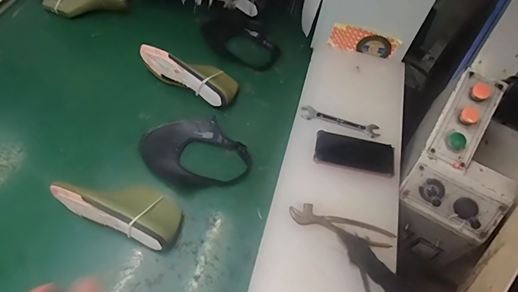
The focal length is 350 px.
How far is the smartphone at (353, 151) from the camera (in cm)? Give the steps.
Edge pixels: (315, 145), (393, 160)
Physical size across the line of sight ~ 16.5 cm
Size in pixels = sqrt((393 - 315)**2 + (160 - 145)**2) = 79 px
Distance from the camera = focal length * physical size / size in pixels = 350 * 16.5 / 79 = 73.1 cm
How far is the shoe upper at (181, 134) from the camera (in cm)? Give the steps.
Edge pixels: (143, 160), (246, 147)
Physical size across the line of sight ~ 22.2 cm
Size in pixels = sqrt((246 - 143)**2 + (160 - 147)**2) = 104 px
Distance from the camera = focal length * physical size / size in pixels = 350 * 22.2 / 104 = 74.7 cm
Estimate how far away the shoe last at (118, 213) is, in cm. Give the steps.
Edge pixels: (53, 183), (175, 239)
Physical size across the line of sight ~ 24.8 cm
Size in pixels = sqrt((175 - 53)**2 + (239 - 183)**2) = 134 px
Distance from the camera = focal length * physical size / size in pixels = 350 * 24.8 / 134 = 64.8 cm
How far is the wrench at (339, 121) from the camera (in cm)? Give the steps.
Edge pixels: (303, 113), (380, 135)
Physical size across the line of sight ~ 17.8 cm
Size in pixels = sqrt((380 - 303)**2 + (135 - 113)**2) = 80 px
Distance from the camera = focal length * physical size / size in pixels = 350 * 17.8 / 80 = 77.9 cm
